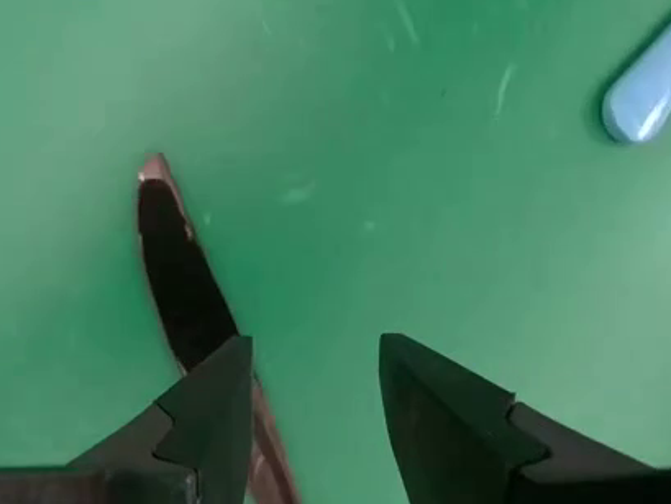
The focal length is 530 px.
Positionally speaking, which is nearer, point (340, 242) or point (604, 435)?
point (340, 242)

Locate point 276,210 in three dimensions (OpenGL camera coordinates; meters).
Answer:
(-0.018, 0.012, -0.158)

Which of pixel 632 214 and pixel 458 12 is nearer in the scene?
pixel 458 12

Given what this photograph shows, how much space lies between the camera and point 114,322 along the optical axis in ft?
0.467

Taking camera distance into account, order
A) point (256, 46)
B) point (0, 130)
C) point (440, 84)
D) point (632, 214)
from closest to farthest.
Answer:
point (0, 130) < point (256, 46) < point (440, 84) < point (632, 214)

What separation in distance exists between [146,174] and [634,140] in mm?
166

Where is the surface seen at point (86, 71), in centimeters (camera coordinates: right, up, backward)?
(-6.7, 4.8, -13.5)

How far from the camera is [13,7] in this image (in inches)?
5.03

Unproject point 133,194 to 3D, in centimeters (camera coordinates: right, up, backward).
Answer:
(-5.6, 1.6, -14.2)

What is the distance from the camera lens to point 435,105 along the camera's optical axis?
0.176 metres

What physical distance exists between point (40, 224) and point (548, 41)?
0.562 feet

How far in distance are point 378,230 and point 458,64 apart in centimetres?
5.9

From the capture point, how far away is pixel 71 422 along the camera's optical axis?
140 mm

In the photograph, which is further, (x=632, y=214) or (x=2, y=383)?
(x=632, y=214)

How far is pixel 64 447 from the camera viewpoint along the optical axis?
13.9 cm

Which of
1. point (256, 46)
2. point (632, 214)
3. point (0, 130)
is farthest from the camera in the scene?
point (632, 214)

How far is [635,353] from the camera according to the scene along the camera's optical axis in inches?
8.47

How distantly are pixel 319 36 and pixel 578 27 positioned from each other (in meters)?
0.094

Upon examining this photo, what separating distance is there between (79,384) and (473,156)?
141 mm

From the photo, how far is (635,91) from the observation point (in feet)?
0.652

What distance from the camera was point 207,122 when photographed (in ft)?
0.488

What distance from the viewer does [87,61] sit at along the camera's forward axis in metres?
0.135

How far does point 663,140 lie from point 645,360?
0.270 ft
